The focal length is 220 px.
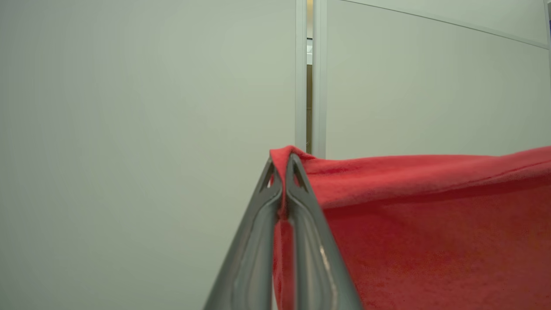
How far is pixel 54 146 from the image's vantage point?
447 millimetres

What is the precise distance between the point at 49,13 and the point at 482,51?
1.190 m

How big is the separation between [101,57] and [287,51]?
436 millimetres

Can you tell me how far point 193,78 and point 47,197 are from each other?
0.416 m

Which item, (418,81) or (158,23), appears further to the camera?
(418,81)

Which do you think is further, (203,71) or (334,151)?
(334,151)

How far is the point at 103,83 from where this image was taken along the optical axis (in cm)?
46.6

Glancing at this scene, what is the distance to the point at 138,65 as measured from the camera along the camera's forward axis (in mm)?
481

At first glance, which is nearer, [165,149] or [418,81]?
[165,149]

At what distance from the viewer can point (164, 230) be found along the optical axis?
489mm

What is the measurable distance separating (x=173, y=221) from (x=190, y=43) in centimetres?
42.6

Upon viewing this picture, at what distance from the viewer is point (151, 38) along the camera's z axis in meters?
0.488

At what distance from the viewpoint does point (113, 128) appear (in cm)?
47.1

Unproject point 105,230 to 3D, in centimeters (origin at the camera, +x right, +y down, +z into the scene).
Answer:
(-37.7, 16.9, 46.6)

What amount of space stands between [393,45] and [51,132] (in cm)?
88.2

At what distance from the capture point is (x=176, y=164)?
49.6 cm

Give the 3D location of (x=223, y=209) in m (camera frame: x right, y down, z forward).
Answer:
(-0.124, 0.129, 0.514)

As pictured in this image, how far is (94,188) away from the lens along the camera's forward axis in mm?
462

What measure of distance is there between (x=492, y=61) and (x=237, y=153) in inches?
33.84

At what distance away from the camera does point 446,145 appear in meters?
0.630

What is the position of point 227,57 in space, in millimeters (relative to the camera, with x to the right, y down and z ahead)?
(-120, -245, 522)
